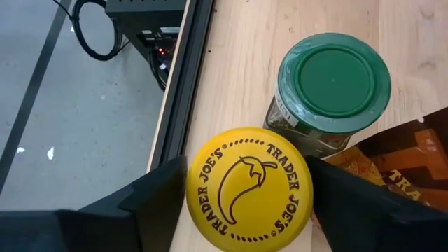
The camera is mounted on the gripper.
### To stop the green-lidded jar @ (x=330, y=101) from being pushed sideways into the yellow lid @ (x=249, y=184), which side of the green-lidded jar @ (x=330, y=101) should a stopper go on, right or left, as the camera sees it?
Left

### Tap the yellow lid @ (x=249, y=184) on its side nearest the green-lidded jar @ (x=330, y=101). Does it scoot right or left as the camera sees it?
Left

